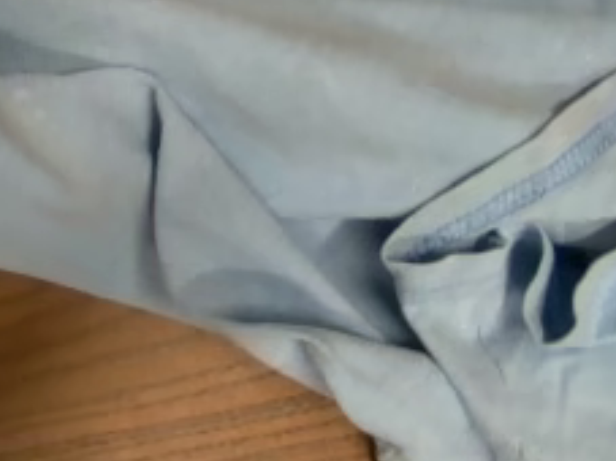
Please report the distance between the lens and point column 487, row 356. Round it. 28 cm
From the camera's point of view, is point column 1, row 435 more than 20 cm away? yes
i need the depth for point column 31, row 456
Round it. 26 cm
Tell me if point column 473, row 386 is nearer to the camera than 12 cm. no
